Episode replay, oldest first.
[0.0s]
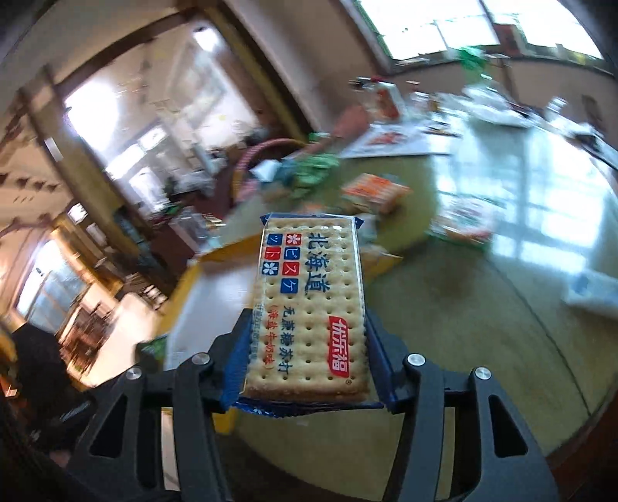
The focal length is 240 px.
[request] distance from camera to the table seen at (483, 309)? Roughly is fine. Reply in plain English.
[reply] The depth is 0.20 metres.
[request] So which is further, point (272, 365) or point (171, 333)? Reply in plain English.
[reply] It would be point (171, 333).
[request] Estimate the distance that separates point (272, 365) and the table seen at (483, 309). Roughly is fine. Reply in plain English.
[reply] About 0.23 metres, straight-line.
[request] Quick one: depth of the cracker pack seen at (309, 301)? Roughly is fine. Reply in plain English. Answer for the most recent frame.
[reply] That's 0.11 metres.
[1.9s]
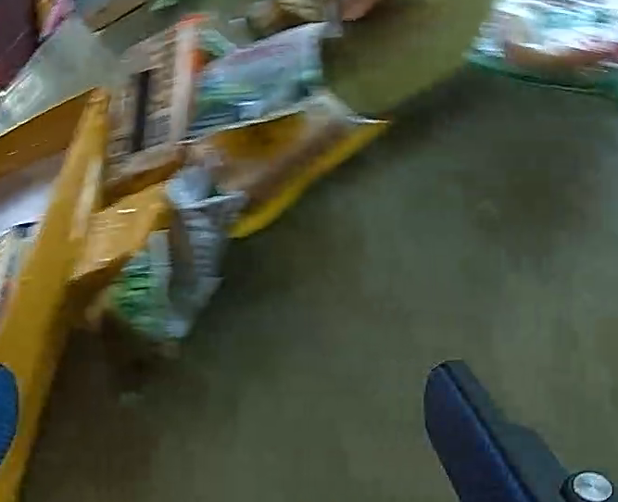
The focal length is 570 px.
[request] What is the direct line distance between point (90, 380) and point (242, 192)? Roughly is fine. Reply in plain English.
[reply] The distance is about 0.15 metres.
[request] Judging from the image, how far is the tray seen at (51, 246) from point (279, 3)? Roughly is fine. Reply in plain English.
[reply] 0.20 metres
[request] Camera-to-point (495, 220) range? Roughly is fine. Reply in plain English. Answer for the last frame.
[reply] 0.24 metres or so.
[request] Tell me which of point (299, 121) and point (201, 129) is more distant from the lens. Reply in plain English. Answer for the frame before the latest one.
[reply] I'd go with point (299, 121).
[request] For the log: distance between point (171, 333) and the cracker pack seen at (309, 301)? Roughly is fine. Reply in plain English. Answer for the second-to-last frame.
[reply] I'd say 0.40 metres.
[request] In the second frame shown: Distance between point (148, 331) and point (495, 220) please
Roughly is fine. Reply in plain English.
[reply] Just about 0.15 metres.
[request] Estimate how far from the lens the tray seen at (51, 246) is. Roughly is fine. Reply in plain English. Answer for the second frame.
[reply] That's 0.29 metres.
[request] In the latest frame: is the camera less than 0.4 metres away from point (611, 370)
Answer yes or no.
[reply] Yes.
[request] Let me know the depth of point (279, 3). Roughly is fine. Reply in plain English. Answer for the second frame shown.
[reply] Around 0.32 metres.
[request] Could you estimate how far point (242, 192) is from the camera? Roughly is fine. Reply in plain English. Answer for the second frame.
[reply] About 0.25 metres from the camera.
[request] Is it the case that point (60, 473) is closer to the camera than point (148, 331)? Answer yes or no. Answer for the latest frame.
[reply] No.
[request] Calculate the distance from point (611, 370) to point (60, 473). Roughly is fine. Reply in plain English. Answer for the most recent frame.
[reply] Roughly 0.27 metres.
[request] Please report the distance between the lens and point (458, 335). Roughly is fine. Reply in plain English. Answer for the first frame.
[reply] 0.20 metres or so.
